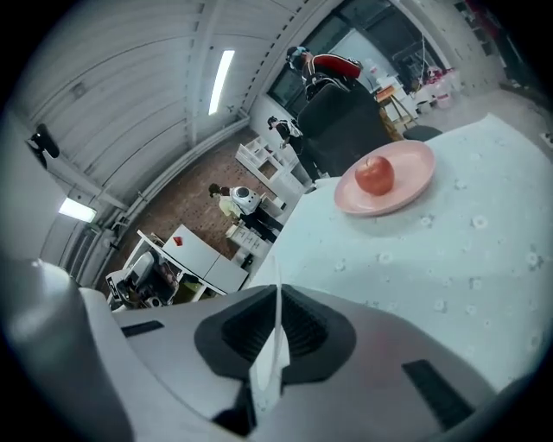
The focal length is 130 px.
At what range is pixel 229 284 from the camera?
2.10 m

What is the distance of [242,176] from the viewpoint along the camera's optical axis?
3.21 m

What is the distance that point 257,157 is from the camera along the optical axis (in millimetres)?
3083

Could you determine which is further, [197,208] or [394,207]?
[197,208]

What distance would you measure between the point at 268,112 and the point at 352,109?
3.47 meters

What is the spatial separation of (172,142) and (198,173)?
88.9cm

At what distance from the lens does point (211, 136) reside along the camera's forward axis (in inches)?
100.17

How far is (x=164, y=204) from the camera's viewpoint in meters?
2.22

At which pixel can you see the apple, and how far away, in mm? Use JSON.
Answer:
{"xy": [375, 174], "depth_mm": 205}

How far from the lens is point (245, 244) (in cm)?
246.3

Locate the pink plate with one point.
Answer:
(414,183)

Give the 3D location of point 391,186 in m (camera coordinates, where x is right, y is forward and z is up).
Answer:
(0.225, 0.209, 0.070)

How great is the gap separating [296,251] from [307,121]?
0.77 metres

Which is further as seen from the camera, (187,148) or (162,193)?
(187,148)

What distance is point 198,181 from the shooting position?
2651 mm

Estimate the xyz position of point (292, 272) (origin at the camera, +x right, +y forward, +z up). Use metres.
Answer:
(0.032, 0.307, -0.125)

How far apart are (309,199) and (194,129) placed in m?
2.92

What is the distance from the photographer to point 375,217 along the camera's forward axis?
222 millimetres

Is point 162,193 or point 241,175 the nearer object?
point 162,193
